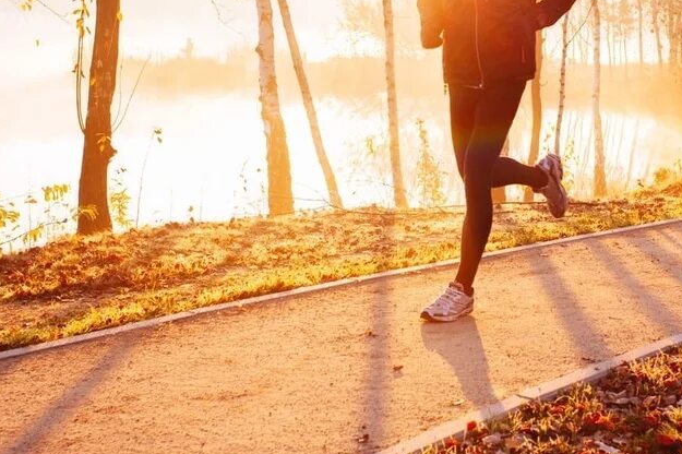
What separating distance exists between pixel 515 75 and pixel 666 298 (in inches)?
80.4

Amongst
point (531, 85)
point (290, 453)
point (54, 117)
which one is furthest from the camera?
point (54, 117)

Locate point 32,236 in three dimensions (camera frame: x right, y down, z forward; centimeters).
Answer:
(-326, 10, 1014)

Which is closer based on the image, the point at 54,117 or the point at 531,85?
the point at 531,85

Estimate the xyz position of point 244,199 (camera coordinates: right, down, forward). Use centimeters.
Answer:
(-166, -50, 1636)

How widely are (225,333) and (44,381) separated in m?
1.10

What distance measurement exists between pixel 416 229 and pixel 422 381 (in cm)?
525

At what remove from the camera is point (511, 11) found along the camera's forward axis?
493 cm

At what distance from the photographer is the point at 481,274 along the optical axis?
6736 millimetres

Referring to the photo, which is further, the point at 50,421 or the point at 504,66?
the point at 504,66

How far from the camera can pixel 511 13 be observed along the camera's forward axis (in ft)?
16.2

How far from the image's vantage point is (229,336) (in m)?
5.41

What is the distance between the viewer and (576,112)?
5322cm

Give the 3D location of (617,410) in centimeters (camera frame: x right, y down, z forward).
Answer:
(127, 85, 405)

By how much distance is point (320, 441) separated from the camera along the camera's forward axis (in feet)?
12.5

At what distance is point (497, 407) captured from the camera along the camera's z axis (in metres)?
4.09

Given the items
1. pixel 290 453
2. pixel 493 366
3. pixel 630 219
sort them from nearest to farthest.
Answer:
pixel 290 453
pixel 493 366
pixel 630 219

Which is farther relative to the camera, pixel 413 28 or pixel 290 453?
pixel 413 28

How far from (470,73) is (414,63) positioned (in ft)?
206

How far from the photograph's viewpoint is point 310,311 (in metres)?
5.92

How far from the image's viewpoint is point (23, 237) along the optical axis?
1013 centimetres

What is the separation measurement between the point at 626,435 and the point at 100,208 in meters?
8.73

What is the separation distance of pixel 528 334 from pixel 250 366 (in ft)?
5.26
